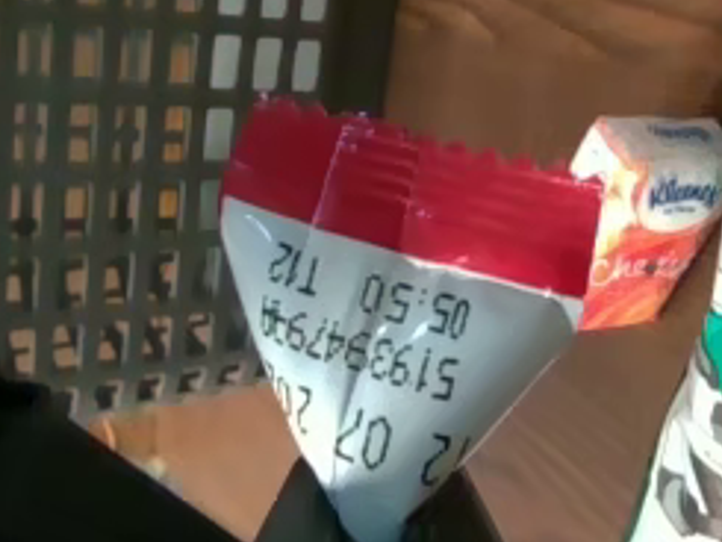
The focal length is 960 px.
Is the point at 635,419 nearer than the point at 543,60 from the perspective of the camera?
Yes

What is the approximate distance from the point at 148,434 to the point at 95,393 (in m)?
0.506

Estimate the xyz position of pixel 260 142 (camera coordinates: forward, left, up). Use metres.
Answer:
(0.083, 0.009, 0.011)

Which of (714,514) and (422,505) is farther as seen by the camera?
(714,514)

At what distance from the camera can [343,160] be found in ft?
0.266

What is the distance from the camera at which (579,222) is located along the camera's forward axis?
3.04 inches

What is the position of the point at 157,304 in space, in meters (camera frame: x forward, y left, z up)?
(0.494, 0.104, -0.017)

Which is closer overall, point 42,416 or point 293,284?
point 293,284

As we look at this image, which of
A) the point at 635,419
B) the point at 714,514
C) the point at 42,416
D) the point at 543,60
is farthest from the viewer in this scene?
the point at 543,60

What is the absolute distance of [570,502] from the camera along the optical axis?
391 millimetres

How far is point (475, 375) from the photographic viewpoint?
7.7cm

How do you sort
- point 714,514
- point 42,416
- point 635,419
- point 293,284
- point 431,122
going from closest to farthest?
point 293,284
point 42,416
point 714,514
point 635,419
point 431,122

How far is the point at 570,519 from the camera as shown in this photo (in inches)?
15.43

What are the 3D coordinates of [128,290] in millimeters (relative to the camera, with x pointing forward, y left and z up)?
(482, 116, -9)

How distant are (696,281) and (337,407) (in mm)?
269

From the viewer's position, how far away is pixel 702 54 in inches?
12.40

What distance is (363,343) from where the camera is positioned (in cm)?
7.9

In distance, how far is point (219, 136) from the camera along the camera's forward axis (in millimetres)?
473

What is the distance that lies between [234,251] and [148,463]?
0.955 metres

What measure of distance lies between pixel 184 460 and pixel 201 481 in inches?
2.19

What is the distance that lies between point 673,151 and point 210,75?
0.248 meters

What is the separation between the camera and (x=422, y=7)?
47.9cm

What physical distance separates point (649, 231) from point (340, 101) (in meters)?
0.245
